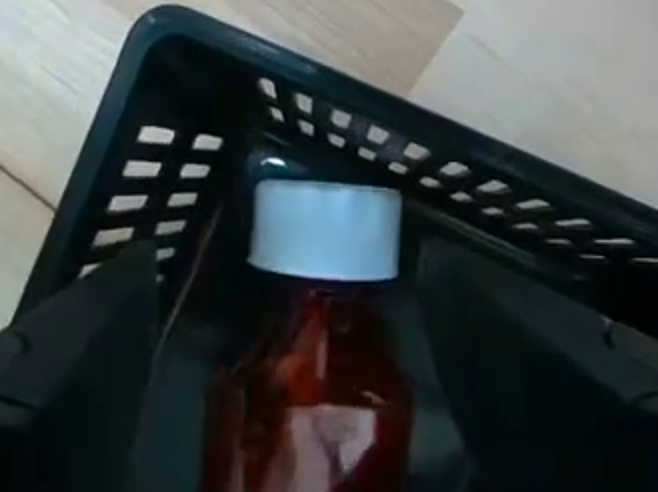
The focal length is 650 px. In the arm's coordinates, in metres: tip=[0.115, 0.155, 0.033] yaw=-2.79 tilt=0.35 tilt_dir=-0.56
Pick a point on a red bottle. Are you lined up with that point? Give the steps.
Red bottle: pixel (309, 351)
Spot straight below the gripper: (314, 259)
Error right in the picture ~ 0.000 m
Error up in the picture ~ -0.016 m
Picture right, in the arm's axes = (cos(yaw), sin(yaw)) = (cos(-2.79), sin(-2.79)) = (-0.939, -0.344)
Picture up, in the arm's axes = (-sin(yaw), cos(yaw)) = (0.344, -0.939)
Move = error right * picture right + error up * picture up = 0.000 * (-0.939, -0.344) + (-0.016) * (0.344, -0.939) = (-0.006, 0.015) m
Target = tip + move = (0.115, 0.155) + (-0.006, 0.015) = (0.109, 0.170) m
Length of the move = sqrt((-0.006)**2 + 0.015**2) = 0.016 m
Lined up (within 0.02 m)? 0.016 < 0.02, so yes
